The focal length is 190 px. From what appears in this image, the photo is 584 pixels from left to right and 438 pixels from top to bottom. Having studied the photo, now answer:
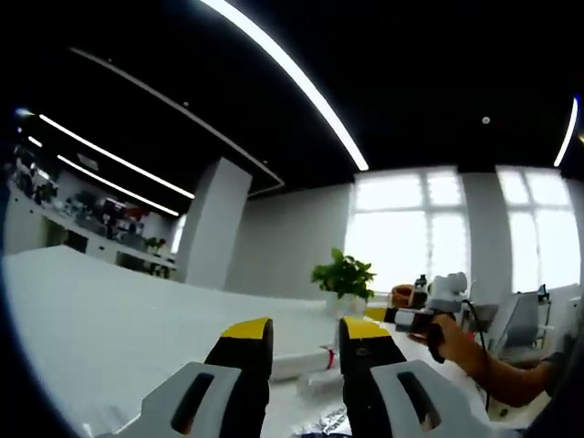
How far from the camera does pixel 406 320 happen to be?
27.9 cm

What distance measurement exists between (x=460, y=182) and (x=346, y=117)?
5.809 feet

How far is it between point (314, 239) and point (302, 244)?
202 millimetres

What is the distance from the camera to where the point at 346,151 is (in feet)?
7.239

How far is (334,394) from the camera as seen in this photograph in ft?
0.592

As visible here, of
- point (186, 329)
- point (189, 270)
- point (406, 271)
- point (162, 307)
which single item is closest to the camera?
point (186, 329)

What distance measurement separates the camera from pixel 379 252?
89.34 inches

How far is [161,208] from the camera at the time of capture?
3802 mm

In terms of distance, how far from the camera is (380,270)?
2185mm

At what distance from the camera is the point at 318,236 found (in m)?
2.790

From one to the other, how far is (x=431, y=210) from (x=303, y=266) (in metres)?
1.928

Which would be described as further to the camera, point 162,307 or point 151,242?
point 151,242

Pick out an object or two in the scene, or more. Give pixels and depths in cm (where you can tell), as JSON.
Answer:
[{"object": "red band", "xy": [331, 358]}, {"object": "green plant", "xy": [343, 274], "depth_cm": 100.9}]

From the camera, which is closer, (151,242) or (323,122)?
(323,122)

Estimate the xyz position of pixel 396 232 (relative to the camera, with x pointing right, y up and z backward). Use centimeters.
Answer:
(120.3, -3.1, -223.2)

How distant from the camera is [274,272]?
9.732ft

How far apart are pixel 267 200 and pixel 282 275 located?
1.511m

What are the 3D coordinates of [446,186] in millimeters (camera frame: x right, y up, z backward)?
(1954, 579, -2010)
